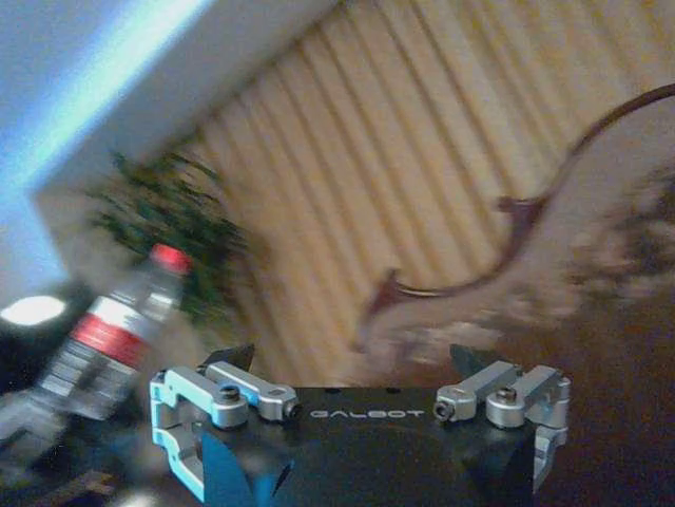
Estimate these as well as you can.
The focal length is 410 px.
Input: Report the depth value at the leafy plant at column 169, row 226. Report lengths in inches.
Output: 82.9
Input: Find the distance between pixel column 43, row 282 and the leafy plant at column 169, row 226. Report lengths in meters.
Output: 1.156
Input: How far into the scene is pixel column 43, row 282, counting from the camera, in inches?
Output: 102.1
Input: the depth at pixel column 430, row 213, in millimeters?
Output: 2250
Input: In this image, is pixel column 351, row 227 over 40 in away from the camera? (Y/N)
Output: Y
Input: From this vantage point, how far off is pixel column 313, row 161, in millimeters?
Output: 2502
